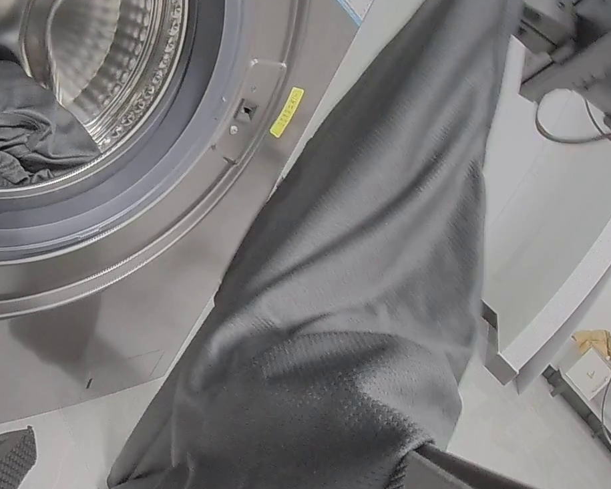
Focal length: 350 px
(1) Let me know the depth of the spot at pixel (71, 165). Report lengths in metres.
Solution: 0.314 m from the camera.
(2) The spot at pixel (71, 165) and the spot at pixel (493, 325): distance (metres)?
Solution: Roughly 2.534 m in a straight line.
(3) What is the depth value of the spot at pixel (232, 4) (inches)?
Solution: Roughly 9.2 in from the viewpoint.
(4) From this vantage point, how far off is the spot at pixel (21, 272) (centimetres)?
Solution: Looks like 22.2 cm.
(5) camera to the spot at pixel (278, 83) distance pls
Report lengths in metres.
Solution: It's about 0.325 m away.
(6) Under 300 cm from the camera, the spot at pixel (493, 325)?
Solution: Yes
